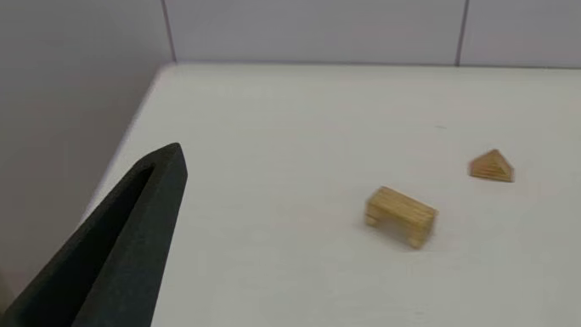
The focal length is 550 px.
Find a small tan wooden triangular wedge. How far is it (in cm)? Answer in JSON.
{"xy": [493, 166], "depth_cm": 58.6}
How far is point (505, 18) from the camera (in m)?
0.725
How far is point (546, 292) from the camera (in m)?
0.477
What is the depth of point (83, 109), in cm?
81.3
